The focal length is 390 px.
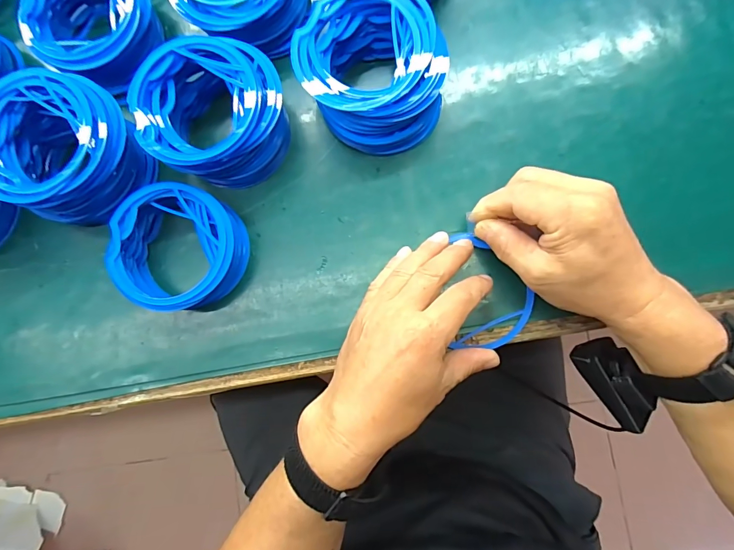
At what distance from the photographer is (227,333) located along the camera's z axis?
325mm

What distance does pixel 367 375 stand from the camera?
0.258 meters

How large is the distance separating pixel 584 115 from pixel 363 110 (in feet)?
0.600

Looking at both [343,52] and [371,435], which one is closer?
[371,435]

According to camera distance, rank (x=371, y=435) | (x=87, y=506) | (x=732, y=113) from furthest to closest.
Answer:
(x=87, y=506) > (x=732, y=113) > (x=371, y=435)

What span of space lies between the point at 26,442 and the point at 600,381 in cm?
148.8

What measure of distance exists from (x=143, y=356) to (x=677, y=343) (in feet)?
1.276

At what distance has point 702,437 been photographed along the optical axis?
264 millimetres

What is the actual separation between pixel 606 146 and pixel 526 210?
0.423 ft

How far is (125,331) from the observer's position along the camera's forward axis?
0.329 metres

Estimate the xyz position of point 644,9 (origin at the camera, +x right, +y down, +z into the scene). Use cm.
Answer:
(23.1, -22.1, 32.5)

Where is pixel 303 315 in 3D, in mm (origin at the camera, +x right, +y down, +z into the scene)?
(-52, 33, 321)

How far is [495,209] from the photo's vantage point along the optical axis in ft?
0.902

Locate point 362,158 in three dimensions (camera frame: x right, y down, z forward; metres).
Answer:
(-0.004, -0.098, 0.331)

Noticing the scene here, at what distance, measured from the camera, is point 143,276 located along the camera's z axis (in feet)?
1.074

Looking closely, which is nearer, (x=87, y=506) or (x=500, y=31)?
(x=500, y=31)

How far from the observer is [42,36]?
32.4cm

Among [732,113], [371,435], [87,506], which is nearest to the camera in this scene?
[371,435]

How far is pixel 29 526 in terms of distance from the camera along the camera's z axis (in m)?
1.016

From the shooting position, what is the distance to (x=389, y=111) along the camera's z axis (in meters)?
0.297

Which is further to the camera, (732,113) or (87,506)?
(87,506)

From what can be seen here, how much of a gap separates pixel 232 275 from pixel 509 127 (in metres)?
0.255

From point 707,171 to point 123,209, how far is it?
460 millimetres
